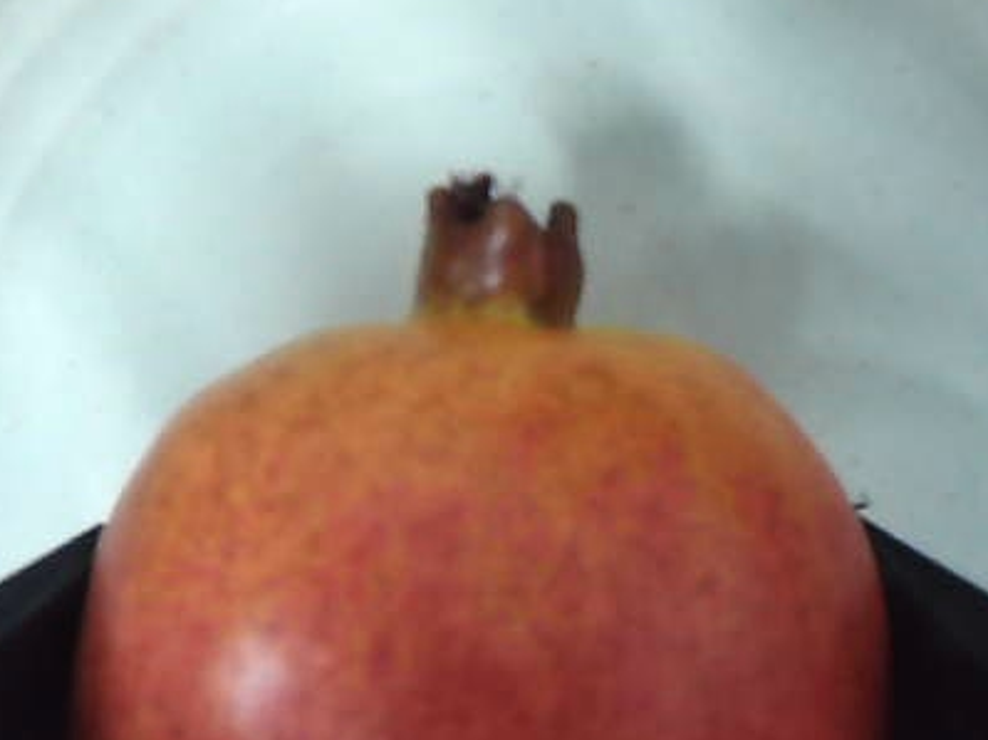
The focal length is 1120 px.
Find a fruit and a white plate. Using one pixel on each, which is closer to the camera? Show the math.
Fruit: pixel (484, 592), depth ≈ 8.0 cm
White plate: pixel (862, 23), depth ≈ 13.8 cm
Compare the depths: 8.0 < 13.8
Answer: fruit
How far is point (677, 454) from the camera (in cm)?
9.0
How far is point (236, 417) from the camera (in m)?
0.095
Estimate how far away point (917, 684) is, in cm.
10.5
